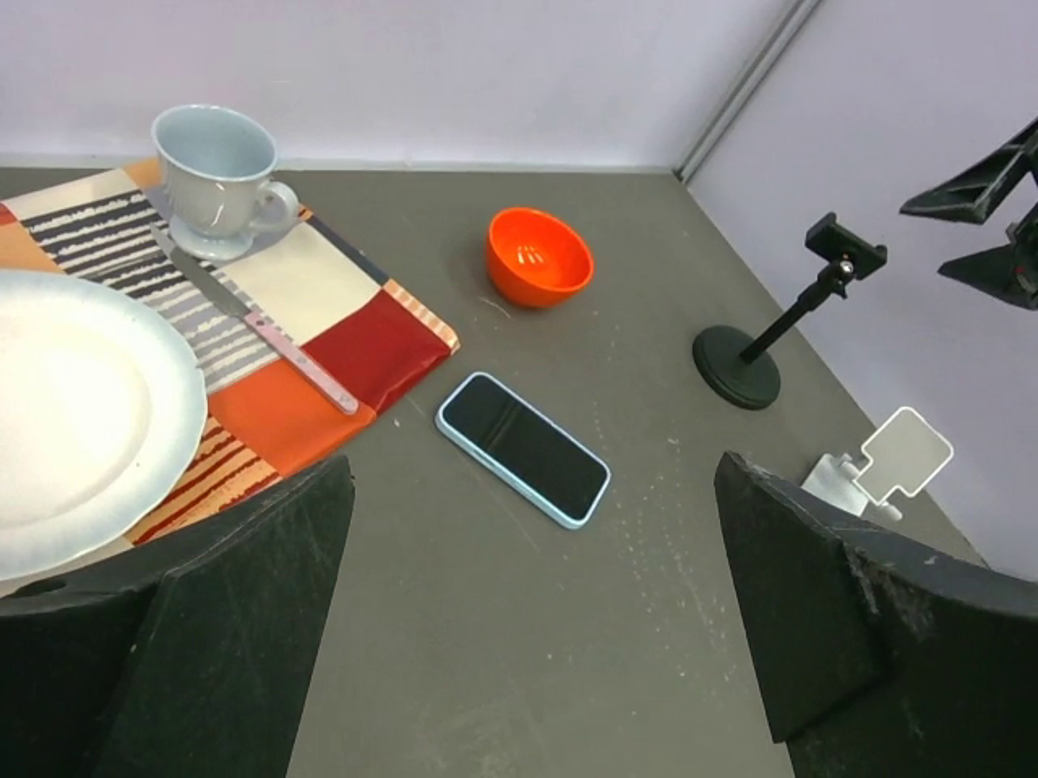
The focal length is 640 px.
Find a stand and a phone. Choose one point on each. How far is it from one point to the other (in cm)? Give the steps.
Stand: at (737, 365), depth ≈ 71.1 cm
Phone: at (484, 417), depth ≈ 53.1 cm
Offset in the image plane ≈ 27.6 cm
Depth offset = 71.1 − 53.1 = 18.0 cm
Total distance = √(offset in the image plane² + depth offset²) = √(27.6² + 18.0²) = 33.0 cm
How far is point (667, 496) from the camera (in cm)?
57.9
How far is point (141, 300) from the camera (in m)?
0.47
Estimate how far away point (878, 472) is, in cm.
60.0
